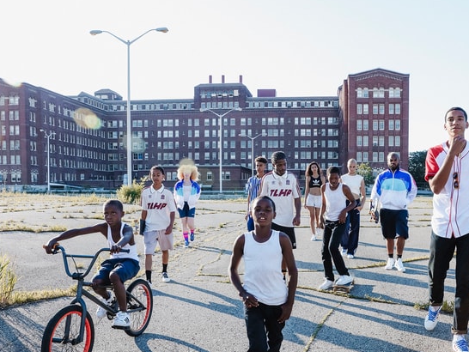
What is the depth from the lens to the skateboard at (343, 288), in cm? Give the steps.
Edge pixels: (332, 288), (354, 286)
Physical size across the line of sight ≈ 31.4 cm
Apparent size = sqrt((354 - 332)^2 + (288 - 286)^2) = 22 px
Focal length ≈ 470 px
Distance from the camera = focal length * physical size / apparent size = 470 * 31.4 / 22 = 670.8 cm
